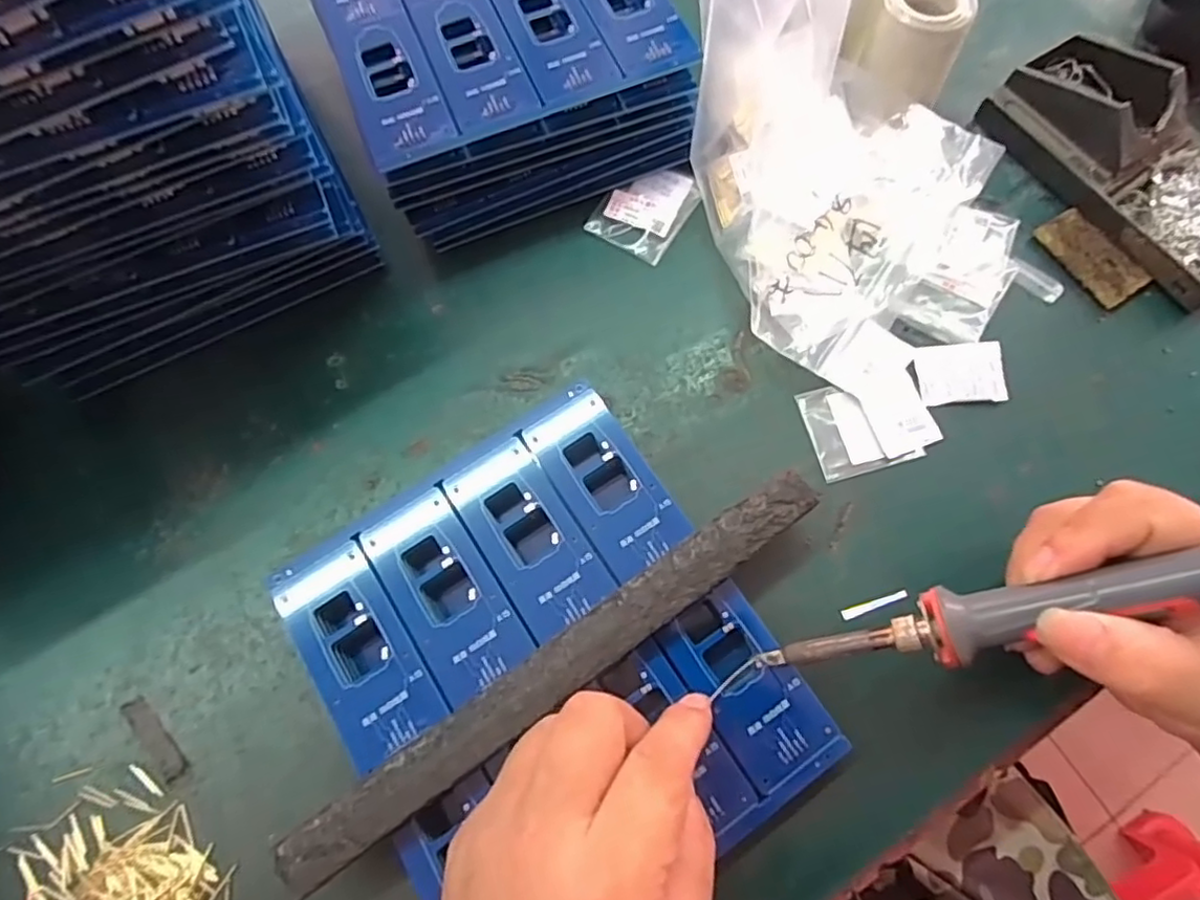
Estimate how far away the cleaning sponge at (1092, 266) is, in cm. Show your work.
Edge pixels: (1052, 218), (1132, 298)
Actual span ~ 6.0 cm
Span in pixels = sqrt((1132 - 1052)**2 + (298 - 218)**2) = 113 px
Focal length ~ 660 px
Distance = focal length * actual span / span in pixels = 660 * 6.0 / 113 = 35.0 cm
